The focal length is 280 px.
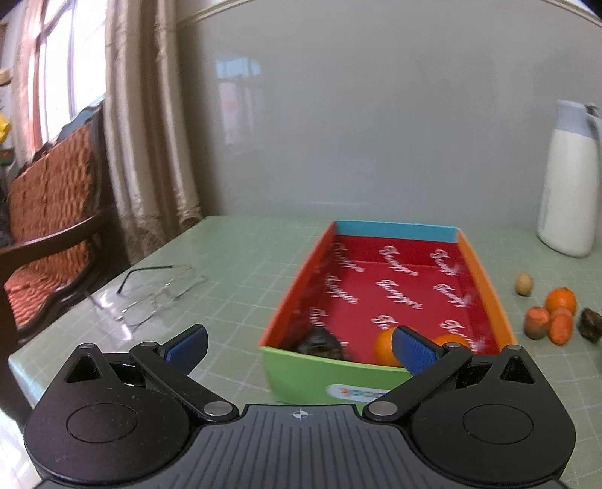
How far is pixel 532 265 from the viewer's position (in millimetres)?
325

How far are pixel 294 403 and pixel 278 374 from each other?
33 mm

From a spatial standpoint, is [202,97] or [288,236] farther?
[202,97]

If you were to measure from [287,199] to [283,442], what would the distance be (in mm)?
605

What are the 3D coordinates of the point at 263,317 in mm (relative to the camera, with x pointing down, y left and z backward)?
(60, 39, -291)

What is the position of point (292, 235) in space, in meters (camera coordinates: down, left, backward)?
(-0.043, 0.015, -0.491)

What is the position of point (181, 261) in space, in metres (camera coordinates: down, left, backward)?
(0.002, 0.194, -0.432)

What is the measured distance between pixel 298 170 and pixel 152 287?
1.267ft

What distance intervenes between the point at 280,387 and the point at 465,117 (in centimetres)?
54.2

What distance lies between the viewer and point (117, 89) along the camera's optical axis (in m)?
0.466

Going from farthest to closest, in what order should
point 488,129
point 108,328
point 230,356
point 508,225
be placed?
1. point 508,225
2. point 488,129
3. point 108,328
4. point 230,356

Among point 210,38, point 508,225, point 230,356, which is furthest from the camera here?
point 210,38

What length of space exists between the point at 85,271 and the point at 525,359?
87.6cm

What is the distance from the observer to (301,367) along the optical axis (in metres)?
0.162

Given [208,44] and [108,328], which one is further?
[208,44]

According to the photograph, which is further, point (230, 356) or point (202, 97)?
point (202, 97)

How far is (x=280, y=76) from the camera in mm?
507

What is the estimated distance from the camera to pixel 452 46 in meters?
0.360

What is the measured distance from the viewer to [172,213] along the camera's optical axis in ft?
2.158

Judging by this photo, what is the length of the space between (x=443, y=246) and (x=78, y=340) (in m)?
0.478

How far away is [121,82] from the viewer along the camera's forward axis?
17.91 inches

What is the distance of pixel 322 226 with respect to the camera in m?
0.522

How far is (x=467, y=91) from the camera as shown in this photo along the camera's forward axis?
1.288ft
